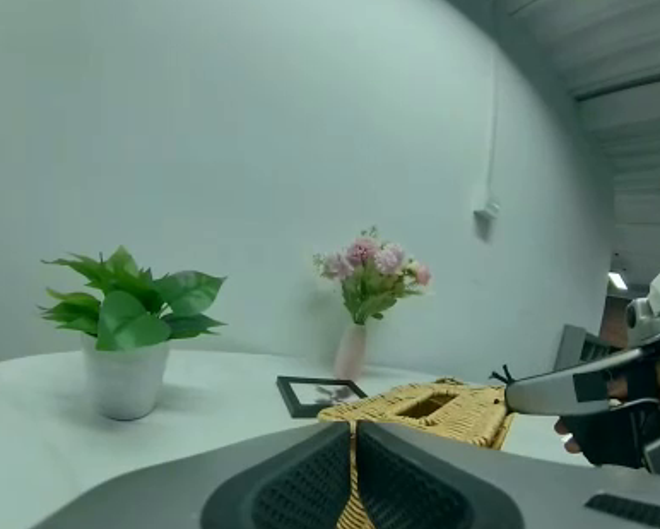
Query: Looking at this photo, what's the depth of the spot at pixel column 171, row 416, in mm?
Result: The z-distance from the camera to the spot at pixel column 171, row 416 is 264 millimetres.
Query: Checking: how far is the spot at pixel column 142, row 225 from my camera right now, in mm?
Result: Seen from the camera, the spot at pixel column 142, row 225 lies at a depth of 492 millimetres.
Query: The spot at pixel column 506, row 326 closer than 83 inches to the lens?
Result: Yep.
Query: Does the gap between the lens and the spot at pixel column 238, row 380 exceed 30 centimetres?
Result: Yep.
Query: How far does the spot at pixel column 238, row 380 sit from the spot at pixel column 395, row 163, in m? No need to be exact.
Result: From the spot at pixel column 395, row 163 to the spot at pixel column 238, row 380 it is 0.67 metres.
